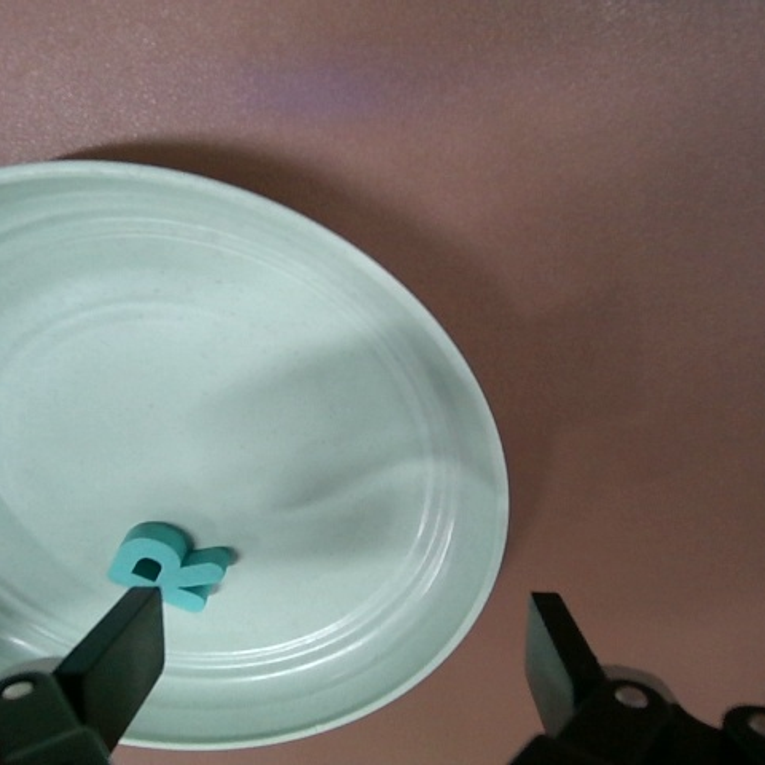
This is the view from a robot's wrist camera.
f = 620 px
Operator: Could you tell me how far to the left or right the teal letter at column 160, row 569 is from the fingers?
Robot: 2.6 inches to the left.
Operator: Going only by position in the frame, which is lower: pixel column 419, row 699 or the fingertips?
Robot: Pixel column 419, row 699.
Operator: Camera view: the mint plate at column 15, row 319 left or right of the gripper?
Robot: Left.
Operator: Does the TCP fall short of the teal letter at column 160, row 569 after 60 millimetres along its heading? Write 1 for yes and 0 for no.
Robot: 0
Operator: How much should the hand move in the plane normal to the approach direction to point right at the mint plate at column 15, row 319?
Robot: 3.6 inches to the left, then 3.2 inches up.
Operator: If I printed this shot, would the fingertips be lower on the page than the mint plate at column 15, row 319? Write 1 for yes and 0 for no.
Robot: 1.
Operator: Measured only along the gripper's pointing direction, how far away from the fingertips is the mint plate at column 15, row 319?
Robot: 0.5 inches.
